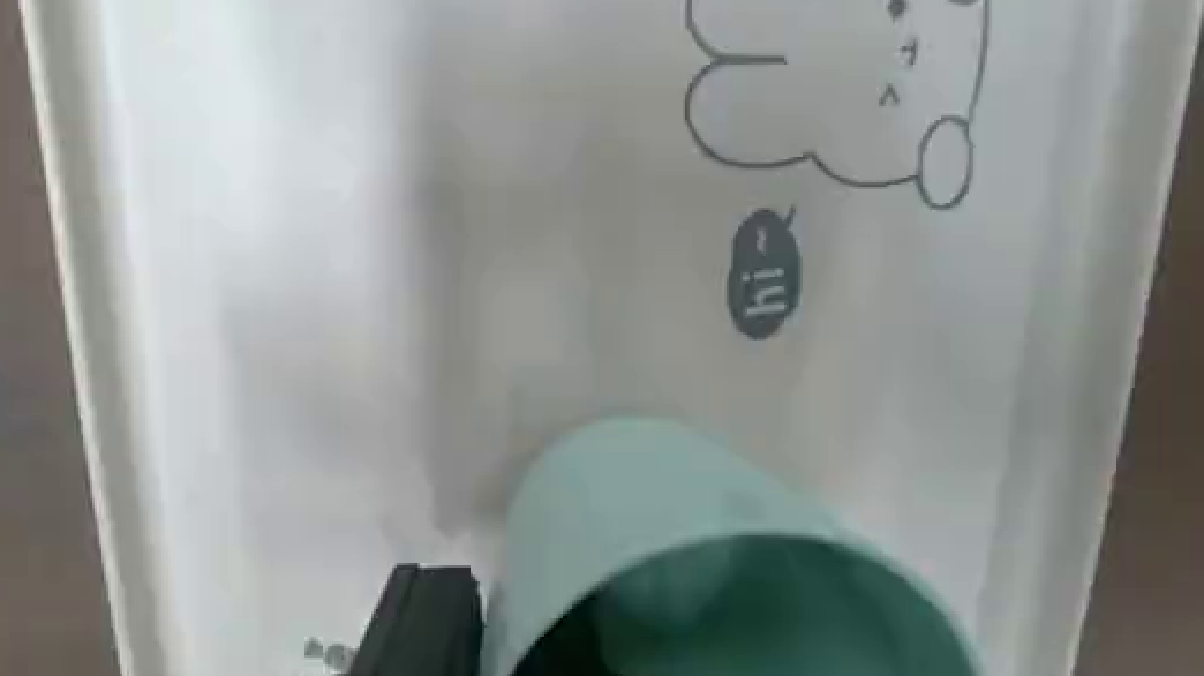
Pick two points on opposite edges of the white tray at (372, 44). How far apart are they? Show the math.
Actual size ~ 22.9 cm
Edges: (70, 316), (1140, 316)
Size in the image = 1140 - 70 = 1070 px
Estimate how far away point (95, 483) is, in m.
0.189
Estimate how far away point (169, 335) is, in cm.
18.6
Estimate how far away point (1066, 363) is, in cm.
20.2
